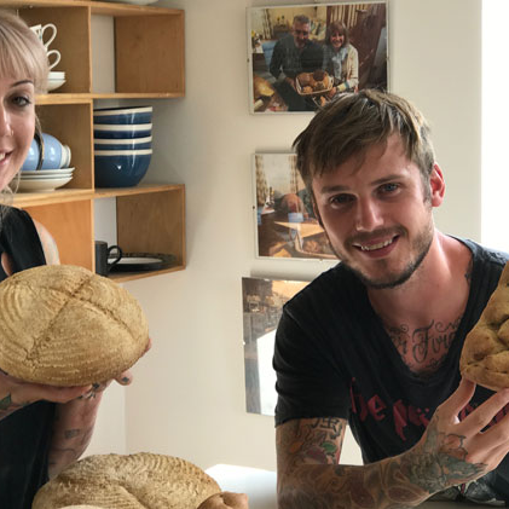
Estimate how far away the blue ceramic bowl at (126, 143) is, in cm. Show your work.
Edge pixels: (94, 144), (151, 142)
True size ≈ 19.8 cm
Apparent size = √((151 − 94)² + (144 − 142)²) = 57 px
Focal length ≈ 950 px
Distance from the camera = focal length × true size ÷ apparent size = 950 × 19.8 ÷ 57 = 330.0 cm
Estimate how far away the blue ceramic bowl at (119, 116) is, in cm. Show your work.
Edge pixels: (93, 115), (152, 115)
True size ≈ 20.1 cm
Apparent size = 152 − 93 = 59 px
Distance from the camera = focal length × true size ÷ apparent size = 950 × 20.1 ÷ 59 = 323.6 cm
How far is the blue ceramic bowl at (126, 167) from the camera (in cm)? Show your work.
Edge pixels: (94, 169), (148, 167)
True size ≈ 19.0 cm
Apparent size = √((148 − 94)² + (169 − 167)²) = 54 px
Distance from the camera = focal length × true size ÷ apparent size = 950 × 19.0 ÷ 54 = 334.3 cm
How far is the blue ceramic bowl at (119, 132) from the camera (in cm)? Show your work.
Edge pixels: (94, 131), (151, 130)
True size ≈ 19.7 cm
Apparent size = √((151 − 94)² + (131 − 130)²) = 57 px
Distance from the camera = focal length × true size ÷ apparent size = 950 × 19.7 ÷ 57 = 328.3 cm
